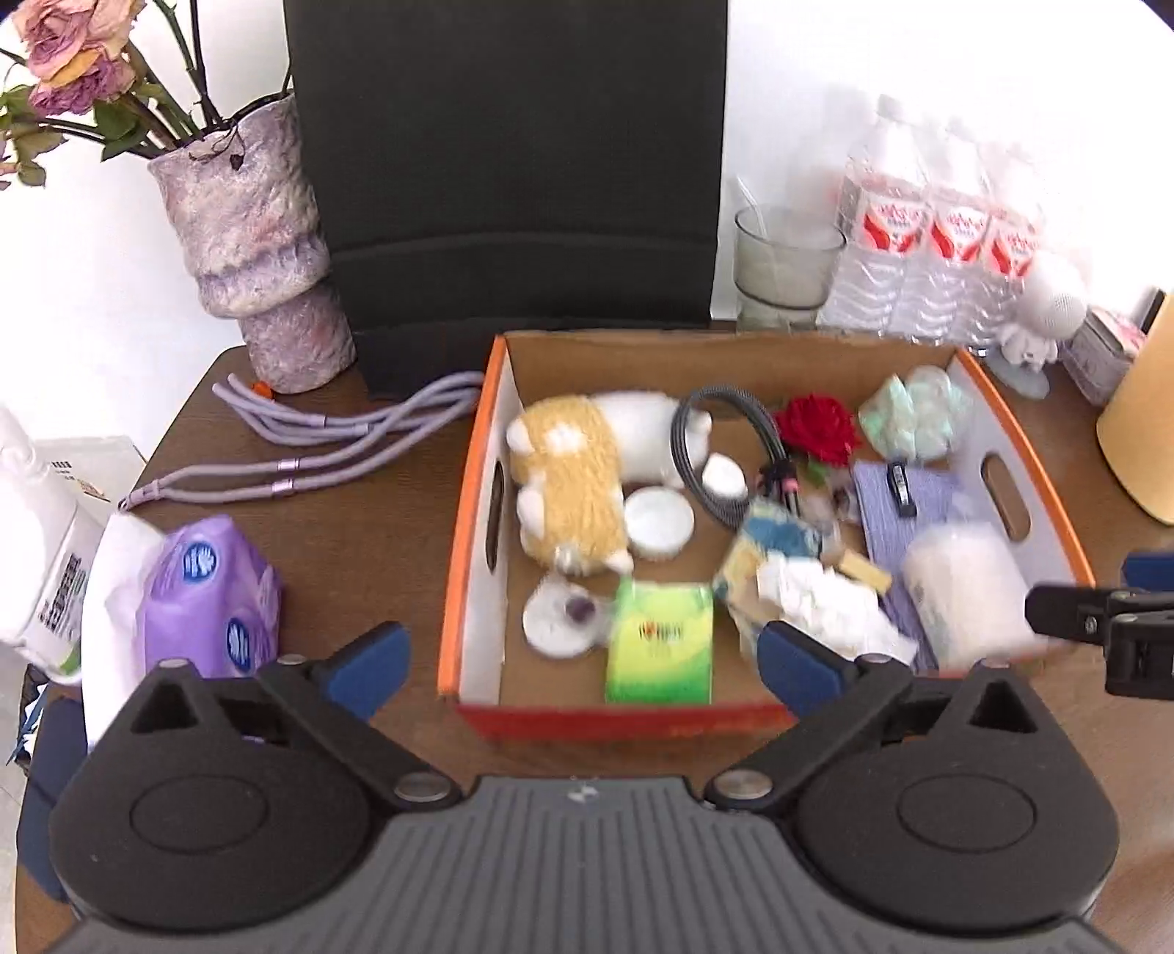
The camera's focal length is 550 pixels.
Drawing a vertical divider line midway between the purple tissue pack and the yellow plush toy, which side of it is the purple tissue pack on, left or right? Answer in JSON. -> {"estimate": "left"}
Trimming the image from the bottom edge upward, which of the purple tissue pack or the yellow plush toy stays visible longer? Answer in JSON. -> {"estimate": "the yellow plush toy"}
If this photo were mirrored left-to-right, would the purple tissue pack then appear to the left of the yellow plush toy? Answer in JSON. -> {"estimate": "no"}
Scanning the photo from top to bottom, which of the yellow plush toy or the purple tissue pack would you reach last? Answer in JSON. -> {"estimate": "the purple tissue pack"}
